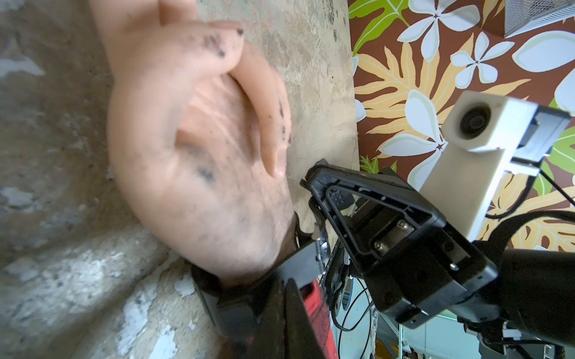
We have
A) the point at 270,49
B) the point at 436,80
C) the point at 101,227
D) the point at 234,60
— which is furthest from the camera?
the point at 436,80

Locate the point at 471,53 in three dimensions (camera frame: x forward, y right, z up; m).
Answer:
(0.438, 0.406, 0.251)

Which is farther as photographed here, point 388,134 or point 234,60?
point 388,134

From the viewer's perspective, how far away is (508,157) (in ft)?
0.386

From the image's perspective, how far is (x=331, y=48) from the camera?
0.353 metres

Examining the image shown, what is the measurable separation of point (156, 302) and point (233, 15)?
0.587 ft

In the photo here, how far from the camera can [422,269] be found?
0.130 metres

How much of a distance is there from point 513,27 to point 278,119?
0.597m

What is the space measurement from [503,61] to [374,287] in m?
0.563

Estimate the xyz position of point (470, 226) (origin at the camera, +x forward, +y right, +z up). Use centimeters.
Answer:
(13.2, 12.2, -3.1)

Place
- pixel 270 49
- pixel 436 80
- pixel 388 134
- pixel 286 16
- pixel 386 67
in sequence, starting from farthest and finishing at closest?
pixel 388 134
pixel 386 67
pixel 436 80
pixel 286 16
pixel 270 49

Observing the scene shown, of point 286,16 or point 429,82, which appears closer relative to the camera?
point 286,16

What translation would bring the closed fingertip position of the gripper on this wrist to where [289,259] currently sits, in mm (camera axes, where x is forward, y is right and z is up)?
(0, 2, 13)

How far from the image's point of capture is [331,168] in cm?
13.6

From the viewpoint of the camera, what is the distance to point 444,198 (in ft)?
0.495

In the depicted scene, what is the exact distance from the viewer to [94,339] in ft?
0.266

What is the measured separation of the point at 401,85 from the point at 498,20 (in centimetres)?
18.8

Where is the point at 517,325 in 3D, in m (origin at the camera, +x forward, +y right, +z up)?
(0.141, 0.163, -0.098)

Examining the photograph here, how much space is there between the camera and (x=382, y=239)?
146 mm

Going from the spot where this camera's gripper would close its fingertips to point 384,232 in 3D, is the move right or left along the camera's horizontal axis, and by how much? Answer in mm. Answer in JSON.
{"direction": "right", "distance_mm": 71}

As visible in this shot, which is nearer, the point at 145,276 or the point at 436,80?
the point at 145,276

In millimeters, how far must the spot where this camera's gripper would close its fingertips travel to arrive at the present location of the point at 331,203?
63

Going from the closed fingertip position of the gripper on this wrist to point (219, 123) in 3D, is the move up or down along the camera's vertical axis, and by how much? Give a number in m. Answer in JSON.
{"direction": "up", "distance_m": 0.067}

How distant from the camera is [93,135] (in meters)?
0.081

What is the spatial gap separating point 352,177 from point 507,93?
1.790 feet

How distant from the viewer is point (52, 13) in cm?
7.2
